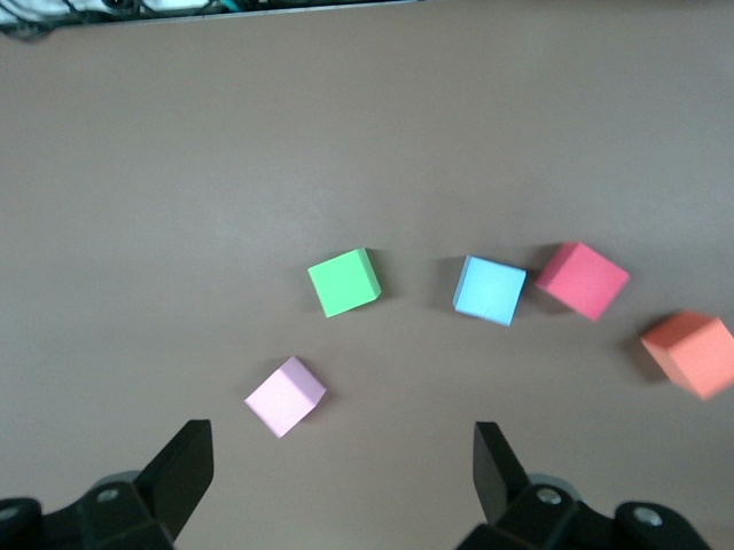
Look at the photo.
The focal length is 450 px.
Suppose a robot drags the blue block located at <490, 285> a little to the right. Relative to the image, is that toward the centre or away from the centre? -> away from the centre
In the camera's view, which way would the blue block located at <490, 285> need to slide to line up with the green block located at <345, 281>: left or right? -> left
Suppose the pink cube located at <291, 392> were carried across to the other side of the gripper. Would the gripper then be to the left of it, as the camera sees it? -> yes
